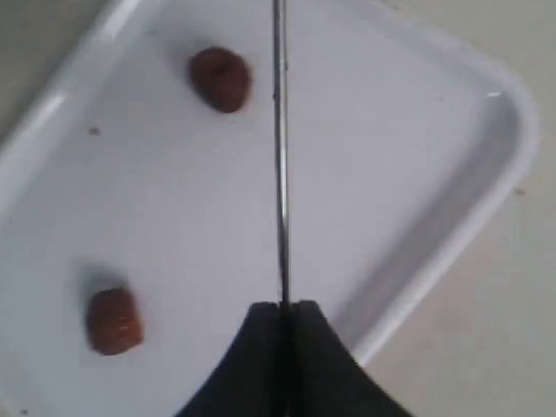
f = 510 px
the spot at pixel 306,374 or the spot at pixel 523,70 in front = The spot at pixel 306,374.
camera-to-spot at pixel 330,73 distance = 229mm.
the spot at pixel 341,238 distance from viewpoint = 218mm.
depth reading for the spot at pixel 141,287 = 240mm.
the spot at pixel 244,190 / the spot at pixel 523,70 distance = 127mm.
